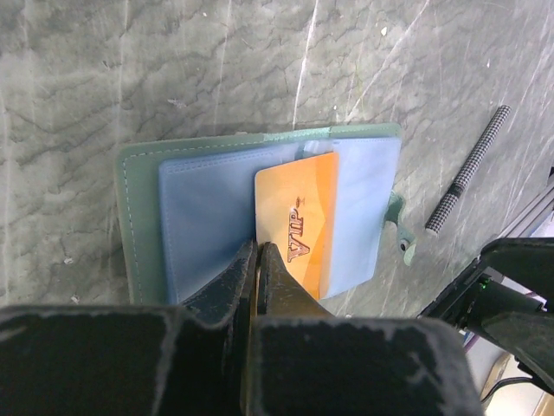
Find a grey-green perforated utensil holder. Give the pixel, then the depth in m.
Not found.

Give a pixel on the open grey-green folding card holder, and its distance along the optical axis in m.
(138, 217), 0.121 metres

